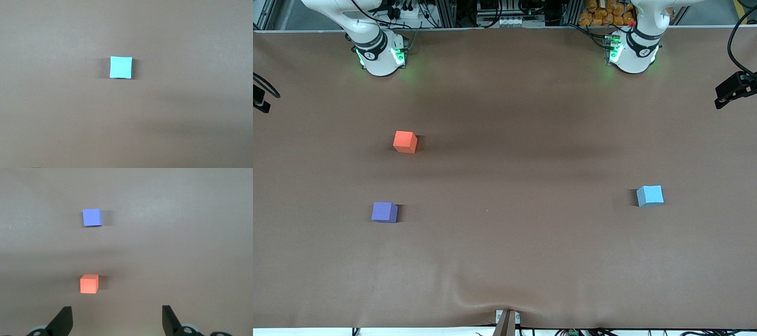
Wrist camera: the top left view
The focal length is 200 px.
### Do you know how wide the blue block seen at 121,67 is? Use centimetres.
approx. 5.9 centimetres

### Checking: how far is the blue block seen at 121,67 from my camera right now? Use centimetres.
approx. 54.6 centimetres

